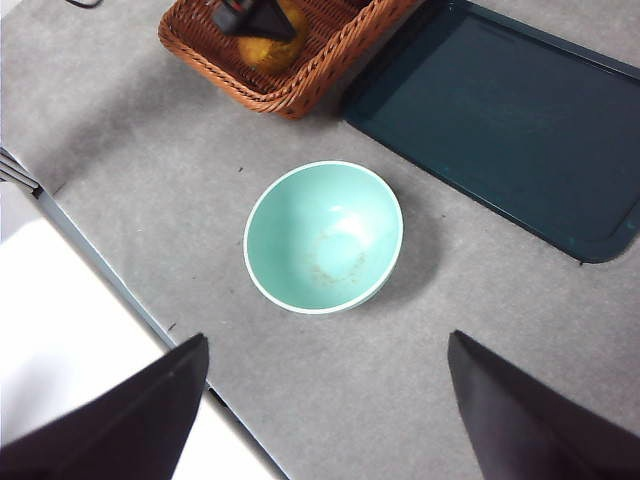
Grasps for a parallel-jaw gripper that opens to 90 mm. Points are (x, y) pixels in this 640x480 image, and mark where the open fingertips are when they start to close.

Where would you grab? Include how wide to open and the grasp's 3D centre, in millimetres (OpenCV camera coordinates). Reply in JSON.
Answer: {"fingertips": [[357, 226], [403, 192]], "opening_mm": 46, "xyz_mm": [41, -23, 357]}

